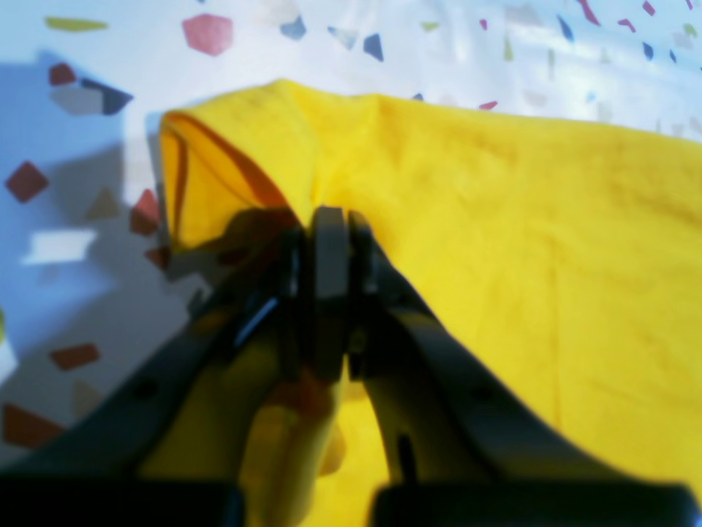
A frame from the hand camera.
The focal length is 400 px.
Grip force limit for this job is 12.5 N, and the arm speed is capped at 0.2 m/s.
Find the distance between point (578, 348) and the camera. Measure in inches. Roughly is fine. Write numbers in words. six inches
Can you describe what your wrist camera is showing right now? A bright yellow piece of fabric is spread over a pale surface with a colorful speckled, terrazzo-like pattern. My dark gripper reaches in from the bottom of the view, and the cloth is raised into a fold near its tips. Shadows fall across the surface on the left.
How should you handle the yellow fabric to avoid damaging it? Pinch it gently and move it slowly so it doesn't stretch or snag.
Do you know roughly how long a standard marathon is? About 42.2 kilometers
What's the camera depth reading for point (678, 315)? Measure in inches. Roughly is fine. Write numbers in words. seven inches
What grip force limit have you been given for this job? The grip force limit is 12.5 N.
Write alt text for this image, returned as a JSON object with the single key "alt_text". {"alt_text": "A dark robot gripper at a folded part of a yellow cloth on a pale, multicolored speckled surface."}
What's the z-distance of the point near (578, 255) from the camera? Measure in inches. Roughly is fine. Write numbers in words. six inches
